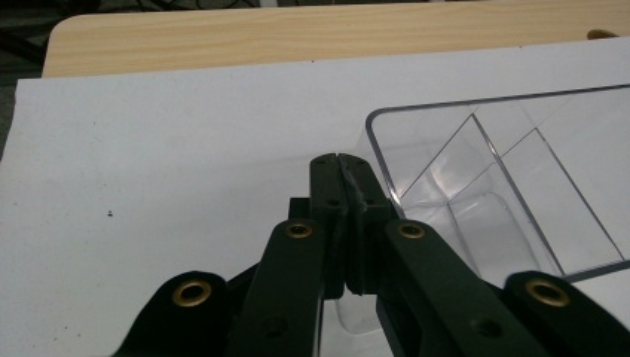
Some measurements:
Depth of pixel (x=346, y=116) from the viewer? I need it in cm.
23.3 cm
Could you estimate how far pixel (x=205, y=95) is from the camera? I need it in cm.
22.7 cm
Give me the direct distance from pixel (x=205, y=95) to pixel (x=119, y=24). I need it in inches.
5.1 in
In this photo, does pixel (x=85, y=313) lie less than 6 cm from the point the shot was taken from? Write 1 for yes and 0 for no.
0
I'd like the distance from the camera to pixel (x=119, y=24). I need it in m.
0.278 m
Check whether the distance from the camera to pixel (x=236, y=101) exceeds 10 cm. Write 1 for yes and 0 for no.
1
